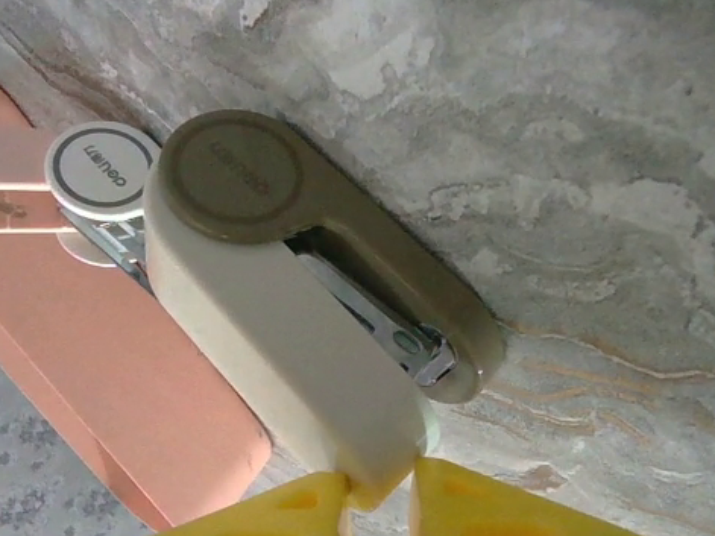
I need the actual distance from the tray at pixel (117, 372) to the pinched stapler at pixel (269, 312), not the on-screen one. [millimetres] 119
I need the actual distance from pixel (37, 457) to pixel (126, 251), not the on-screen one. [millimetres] 659
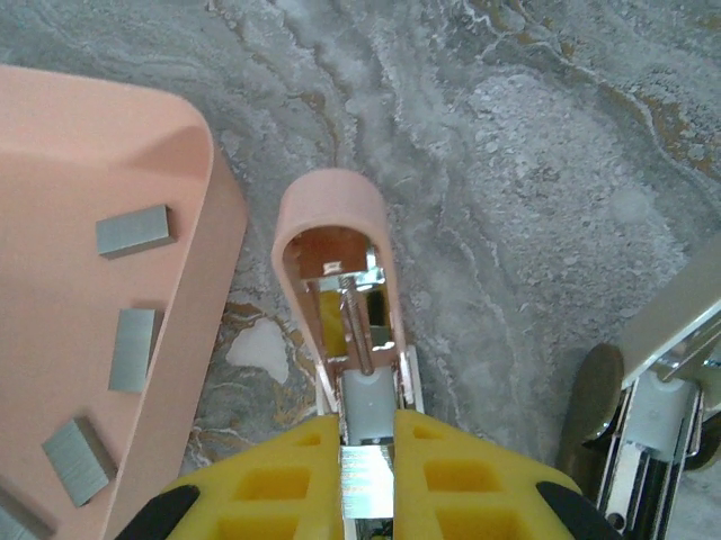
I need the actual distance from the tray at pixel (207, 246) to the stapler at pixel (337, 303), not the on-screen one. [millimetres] 41
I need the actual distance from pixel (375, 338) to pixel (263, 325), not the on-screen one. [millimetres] 53
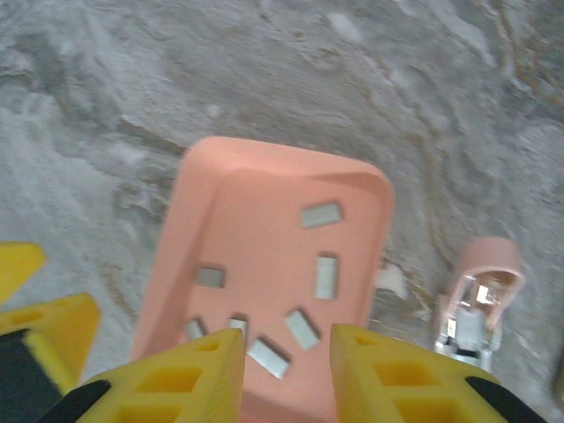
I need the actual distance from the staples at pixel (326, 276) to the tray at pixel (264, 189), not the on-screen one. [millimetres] 74
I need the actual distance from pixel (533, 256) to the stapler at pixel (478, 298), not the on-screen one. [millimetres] 48
